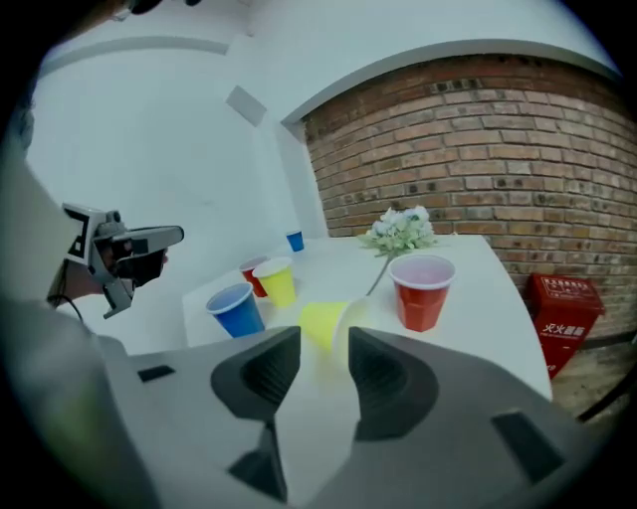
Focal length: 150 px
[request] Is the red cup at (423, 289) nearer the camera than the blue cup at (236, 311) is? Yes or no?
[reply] yes
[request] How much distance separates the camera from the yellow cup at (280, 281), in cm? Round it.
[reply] 24
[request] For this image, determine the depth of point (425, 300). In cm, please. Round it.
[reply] 13
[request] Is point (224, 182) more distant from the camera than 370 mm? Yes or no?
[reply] yes
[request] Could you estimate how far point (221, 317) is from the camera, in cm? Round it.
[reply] 16
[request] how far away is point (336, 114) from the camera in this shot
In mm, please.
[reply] 602
